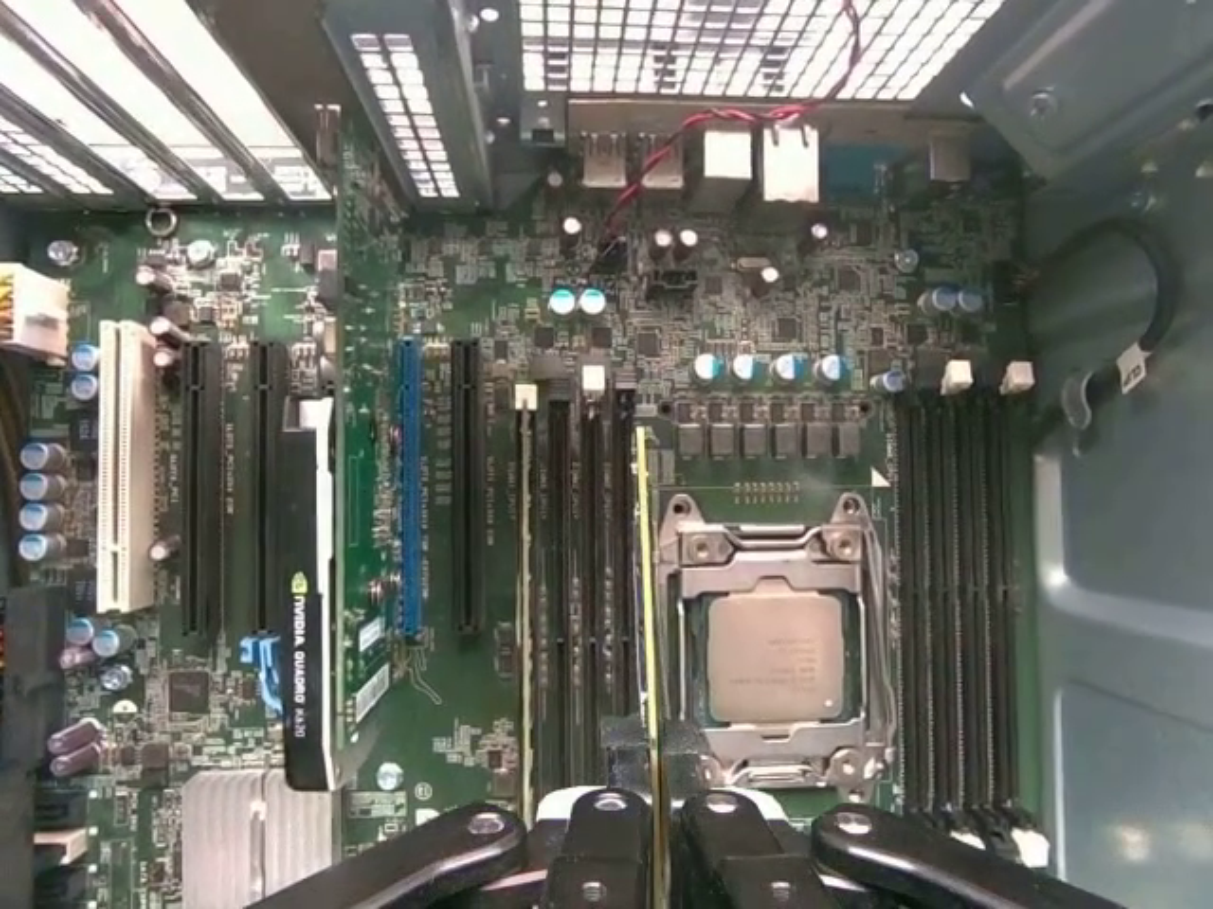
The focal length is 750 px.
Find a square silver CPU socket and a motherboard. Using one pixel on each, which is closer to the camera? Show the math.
Square silver CPU socket: pixel (778, 648), depth: about 23.6 cm
Motherboard: pixel (351, 453), depth: about 17.4 cm
Depths: 17.4 < 23.6
Closer to the camera: motherboard
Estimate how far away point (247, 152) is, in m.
0.20
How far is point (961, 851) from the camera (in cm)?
10.2
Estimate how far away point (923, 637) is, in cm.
24.4
